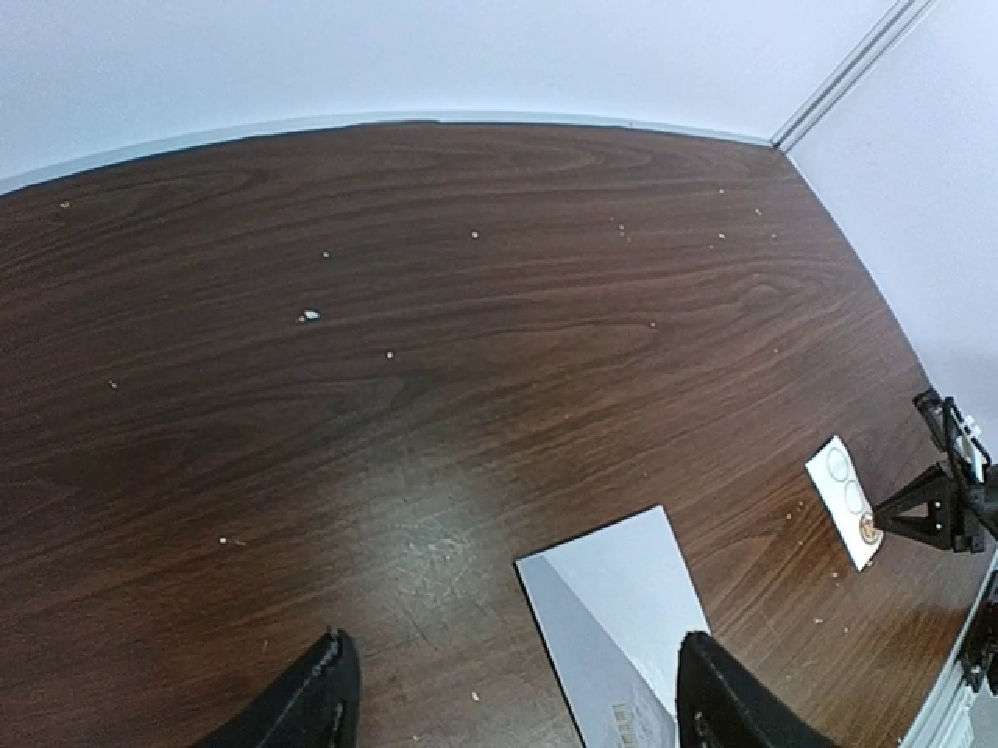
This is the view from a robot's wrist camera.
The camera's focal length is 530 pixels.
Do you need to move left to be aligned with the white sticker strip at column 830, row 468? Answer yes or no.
No
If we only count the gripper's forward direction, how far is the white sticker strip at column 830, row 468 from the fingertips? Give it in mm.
289 mm
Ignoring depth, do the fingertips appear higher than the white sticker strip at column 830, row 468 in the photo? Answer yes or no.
No
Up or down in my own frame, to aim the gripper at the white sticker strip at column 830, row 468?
Down
